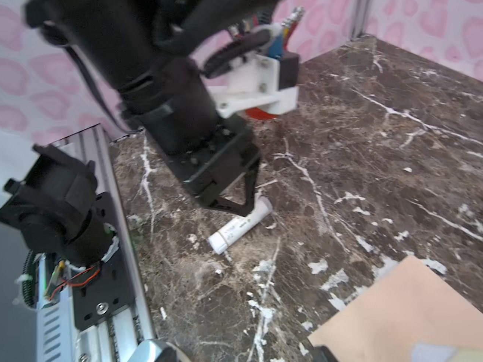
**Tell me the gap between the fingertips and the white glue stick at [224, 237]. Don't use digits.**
twenty-three centimetres

